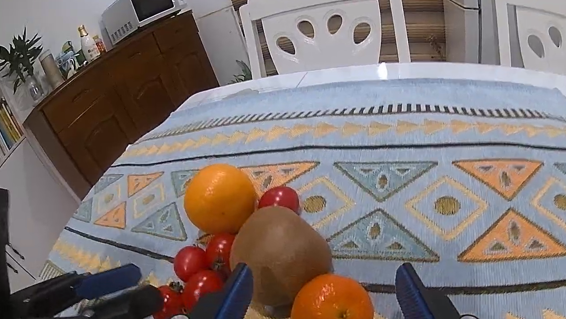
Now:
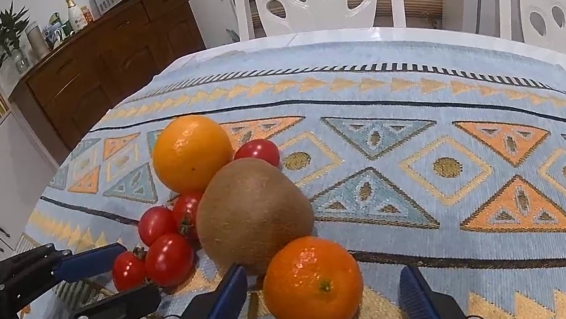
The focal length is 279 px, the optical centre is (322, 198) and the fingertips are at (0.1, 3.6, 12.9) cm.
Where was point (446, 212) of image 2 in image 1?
[445, 247]
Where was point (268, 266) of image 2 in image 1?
[295, 298]
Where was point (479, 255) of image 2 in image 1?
[474, 282]
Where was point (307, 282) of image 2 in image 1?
[327, 311]
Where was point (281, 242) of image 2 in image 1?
[305, 279]
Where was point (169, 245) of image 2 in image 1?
[204, 281]
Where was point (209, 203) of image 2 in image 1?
[243, 247]
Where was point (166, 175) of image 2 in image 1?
[198, 218]
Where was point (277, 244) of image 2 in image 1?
[302, 281]
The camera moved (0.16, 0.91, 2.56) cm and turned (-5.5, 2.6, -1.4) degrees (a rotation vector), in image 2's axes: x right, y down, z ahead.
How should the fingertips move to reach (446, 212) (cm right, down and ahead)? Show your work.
Same point in image 1: (445, 247)
Lens distortion: too large to triangulate
Estimated depth ~ 14.6 cm
Right of the camera ~ 7.0 cm
Down from the camera ~ 0.8 cm
From the fingertips = (right, down, depth) - fingertips = (7.0, 0.8, 14.6) - (0.1, 3.6, 12.9) = (6.9, -2.8, 1.7) cm
Would the fingertips close on that exact spot? no
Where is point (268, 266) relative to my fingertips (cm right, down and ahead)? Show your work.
Same point in image 1: (295, 298)
Lens distortion: small
With the camera's turn undone = (295, 298) rotated by (5.5, -2.6, 1.4) degrees = (281, 268)
Shift in x = 281 - 268 = 13 px
Pixels from centre = 281 - 322 = -41 px
Depth = (focal length * move right - pixels from centre * move ahead) / shift = (279 * 0.16 - (-41) * 2.56) / 13 = (44.64 - (-104.96)) / 13 = 149.6 / 13 = 11.5 cm
Right of the camera = (x - centre x) * depth / focal length = (268 - 322) * 11.5 / 279 = -2.2 cm
Down from the camera = (y - centre y) * depth / focal length = (266 - 198) * 11.5 / 279 = 2.8 cm
From the fingertips = (right, down, depth) - fingertips = (-2.2, 2.8, 11.5) - (0.1, 3.6, 12.9) = (-2.3, -0.8, -1.4) cm
Would the fingertips close on that exact spot? maybe
